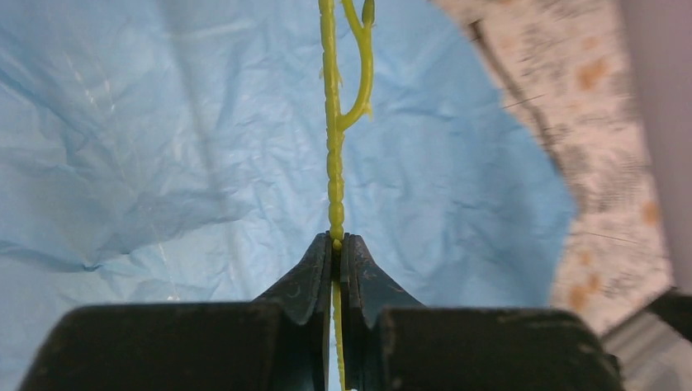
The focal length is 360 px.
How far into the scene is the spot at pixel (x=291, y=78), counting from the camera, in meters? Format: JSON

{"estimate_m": 0.303}

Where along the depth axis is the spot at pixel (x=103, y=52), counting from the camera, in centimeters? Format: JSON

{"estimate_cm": 24.9}

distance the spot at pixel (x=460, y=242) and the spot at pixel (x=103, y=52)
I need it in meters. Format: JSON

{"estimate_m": 0.338}

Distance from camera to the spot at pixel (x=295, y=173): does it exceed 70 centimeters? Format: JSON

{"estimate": false}

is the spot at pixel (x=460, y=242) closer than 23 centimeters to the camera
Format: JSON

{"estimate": false}

